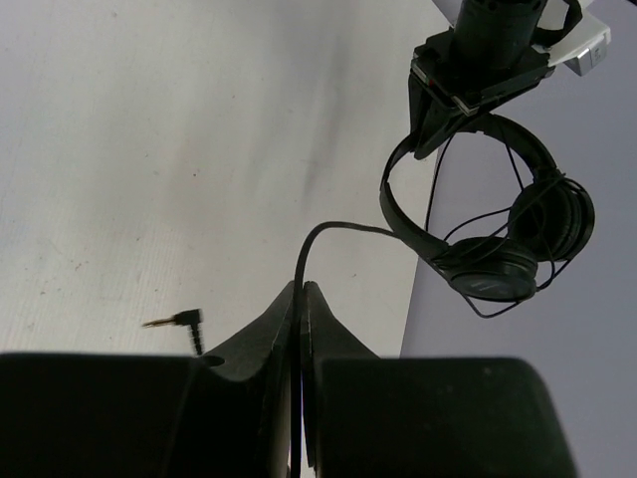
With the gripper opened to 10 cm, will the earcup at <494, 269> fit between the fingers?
yes
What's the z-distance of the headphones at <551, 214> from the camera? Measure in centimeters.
31.8 cm
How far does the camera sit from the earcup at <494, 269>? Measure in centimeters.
29.2 cm
